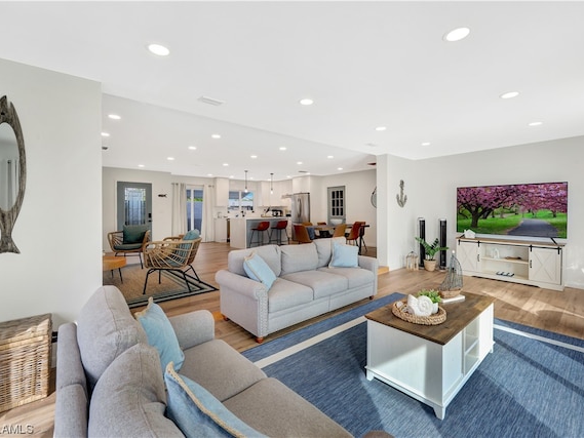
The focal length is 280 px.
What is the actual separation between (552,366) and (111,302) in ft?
11.0

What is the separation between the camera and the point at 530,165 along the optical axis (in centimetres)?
490

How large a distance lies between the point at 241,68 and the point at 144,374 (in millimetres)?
2264

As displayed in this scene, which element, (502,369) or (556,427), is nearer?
(556,427)

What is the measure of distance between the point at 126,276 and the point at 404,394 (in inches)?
208

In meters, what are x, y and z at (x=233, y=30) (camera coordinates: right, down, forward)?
(-0.39, -1.24, 1.81)

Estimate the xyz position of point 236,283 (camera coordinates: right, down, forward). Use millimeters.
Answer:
(-594, 691, 2947)

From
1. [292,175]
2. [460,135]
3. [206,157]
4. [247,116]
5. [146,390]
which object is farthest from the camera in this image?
[292,175]

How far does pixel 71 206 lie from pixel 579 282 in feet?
22.9

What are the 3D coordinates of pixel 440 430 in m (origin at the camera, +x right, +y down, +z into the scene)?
(0.92, 1.30, 1.69)

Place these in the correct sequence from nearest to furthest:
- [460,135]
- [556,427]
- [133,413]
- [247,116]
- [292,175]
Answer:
[133,413] < [556,427] < [247,116] < [460,135] < [292,175]

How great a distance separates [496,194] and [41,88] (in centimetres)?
666

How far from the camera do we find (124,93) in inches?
112

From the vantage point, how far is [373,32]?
1.82m

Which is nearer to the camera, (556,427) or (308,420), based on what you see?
(308,420)

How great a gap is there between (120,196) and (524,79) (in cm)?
933

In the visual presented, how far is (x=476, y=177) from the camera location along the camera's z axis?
5512 millimetres

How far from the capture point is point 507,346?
267cm

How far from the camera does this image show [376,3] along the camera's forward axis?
1.58 m

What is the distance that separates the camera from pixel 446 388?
1.88 metres

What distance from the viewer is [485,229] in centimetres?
538

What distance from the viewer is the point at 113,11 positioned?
1645 mm

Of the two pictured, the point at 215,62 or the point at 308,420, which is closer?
the point at 308,420
